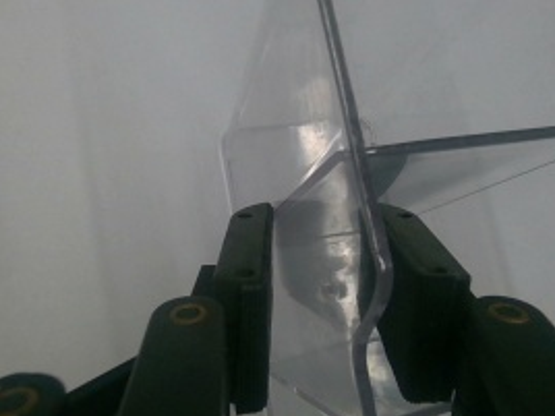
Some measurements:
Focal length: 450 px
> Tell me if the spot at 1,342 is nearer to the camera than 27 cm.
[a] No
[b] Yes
b
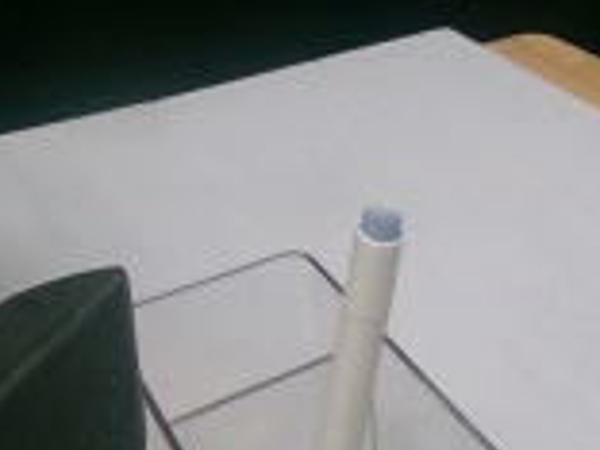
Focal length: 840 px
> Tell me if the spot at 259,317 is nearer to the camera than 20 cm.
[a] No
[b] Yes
a
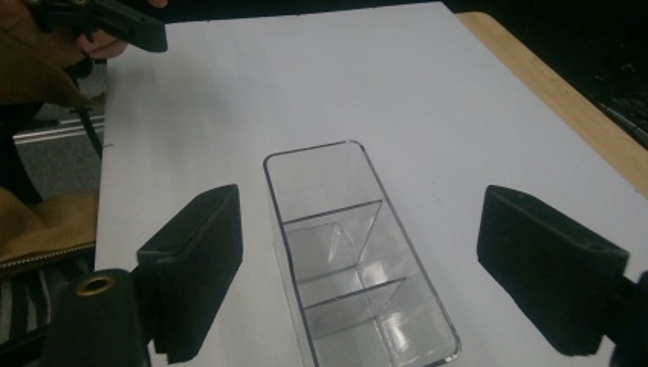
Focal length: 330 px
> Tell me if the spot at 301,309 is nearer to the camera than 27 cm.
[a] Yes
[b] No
a
